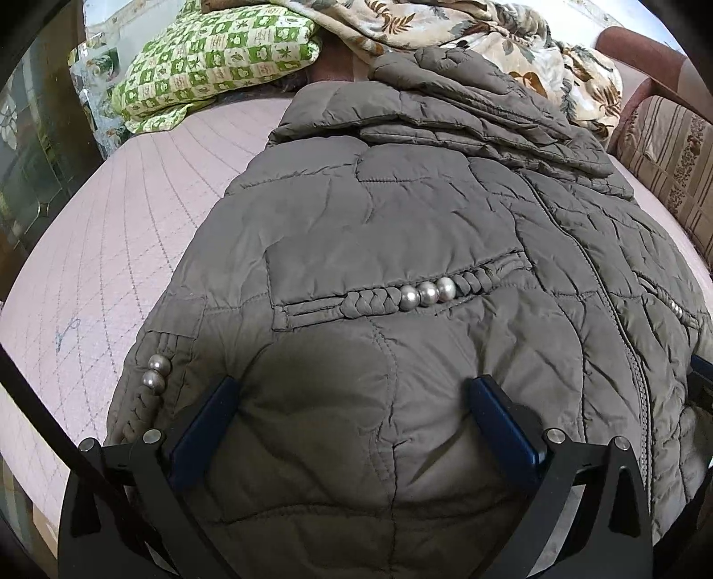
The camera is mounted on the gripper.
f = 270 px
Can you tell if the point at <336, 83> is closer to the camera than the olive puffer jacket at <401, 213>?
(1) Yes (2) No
2
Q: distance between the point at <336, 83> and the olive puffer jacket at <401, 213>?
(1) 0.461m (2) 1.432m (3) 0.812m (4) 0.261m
4
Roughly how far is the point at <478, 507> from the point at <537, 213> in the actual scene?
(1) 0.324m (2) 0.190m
2
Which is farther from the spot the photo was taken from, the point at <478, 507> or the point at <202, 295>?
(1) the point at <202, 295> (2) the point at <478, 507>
1
